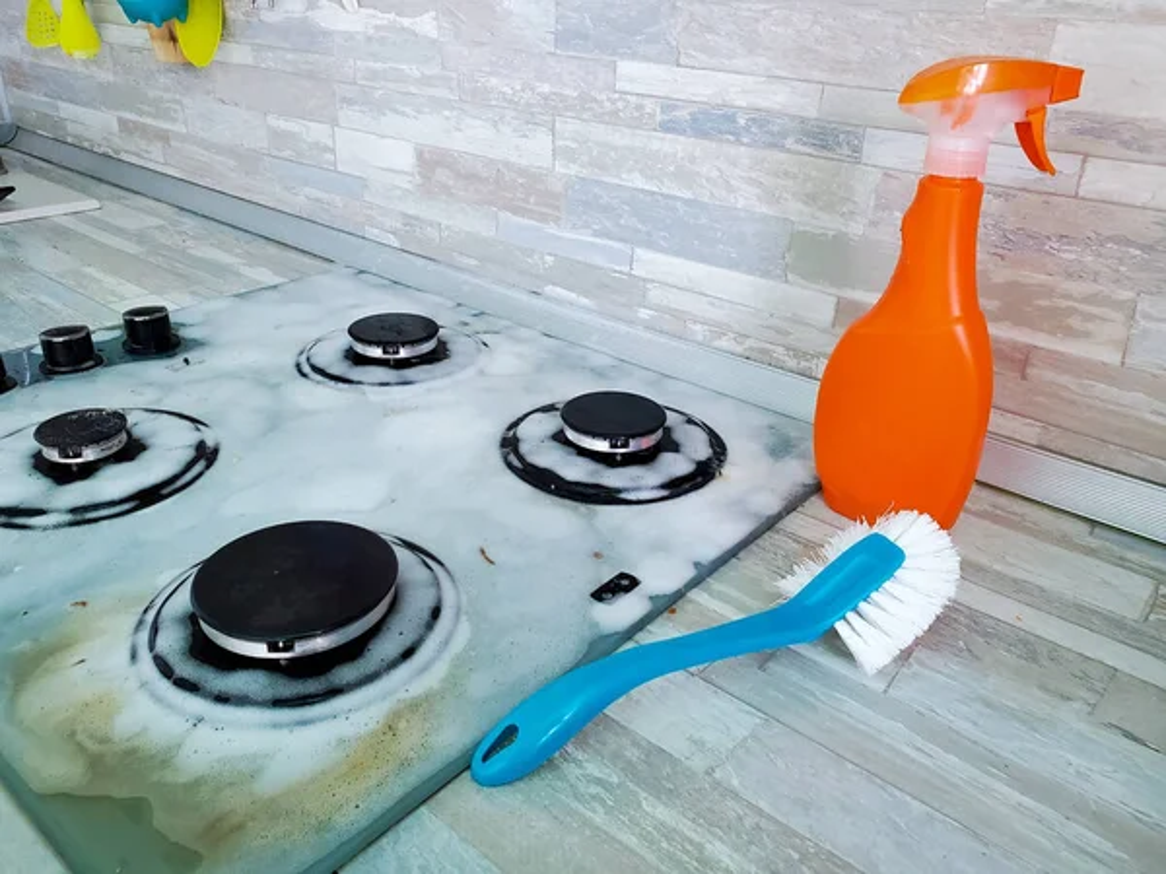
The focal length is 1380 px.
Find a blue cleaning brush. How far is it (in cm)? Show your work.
Location: (824, 599)
Endpoints: (475, 754), (953, 552)
Size in pixels = √((953 − 475)² + (754 − 552)²) = 519 px
Physical size ≈ 25.8 cm
Depth = focal length × physical size / size in pixels = 1380 × 25.8 / 519 = 68.6 cm
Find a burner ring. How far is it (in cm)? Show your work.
Location: (300, 678)
Endpoints: (140, 678), (459, 624)
Size in pixels = √((459 − 140)² + (678 − 624)²) = 324 px
Physical size ≈ 15.3 cm
Depth = focal length × physical size / size in pixels = 1380 × 15.3 / 324 = 65.2 cm
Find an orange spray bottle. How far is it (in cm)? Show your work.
Location: (931, 305)
Endpoints: (873, 519), (997, 61)
Size in pixels = √((997 − 873)² + (519 − 61)²) = 474 px
Physical size ≈ 25.8 cm
Depth = focal length × physical size / size in pixels = 1380 × 25.8 / 474 = 75.1 cm
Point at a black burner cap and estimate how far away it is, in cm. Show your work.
Location: (294, 581)
Endpoints: (191, 601), (395, 562)
Size in pixels = √((395 − 191)² + (601 − 562)²) = 208 px
Physical size ≈ 10.0 cm
Depth = focal length × physical size / size in pixels = 1380 × 10.0 / 208 = 66.3 cm
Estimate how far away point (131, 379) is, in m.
0.973
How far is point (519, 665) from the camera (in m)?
0.668
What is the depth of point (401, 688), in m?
0.646
